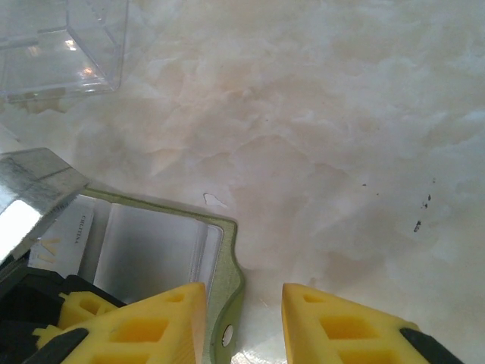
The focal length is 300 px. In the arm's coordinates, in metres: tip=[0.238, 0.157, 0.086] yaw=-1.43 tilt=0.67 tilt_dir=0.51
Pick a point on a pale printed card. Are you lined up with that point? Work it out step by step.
Pale printed card: at (67, 239)
Where the gripper would land, going straight down: (281, 269)
Error right in the image ≈ -0.136 m
Error up in the image ≈ 0.016 m
Image right, in the arm's axes = (cos(yaw), sin(yaw)) = (cos(-1.43), sin(-1.43)) = (0.140, -0.990)
Image up, in the arm's axes = (-sin(yaw), cos(yaw)) = (0.990, 0.140)
Move = error right × image right + error up × image up = -0.136 × (0.140, -0.990) + 0.016 × (0.990, 0.140) = (-0.003, 0.137) m
Goal = tip + move = (0.238, 0.157) + (-0.003, 0.137) = (0.235, 0.294) m
Length of the move = √((-0.003)² + 0.137²) = 0.137 m
Lined up (within 0.02 m)? 0.137 ≥ 0.02, so no
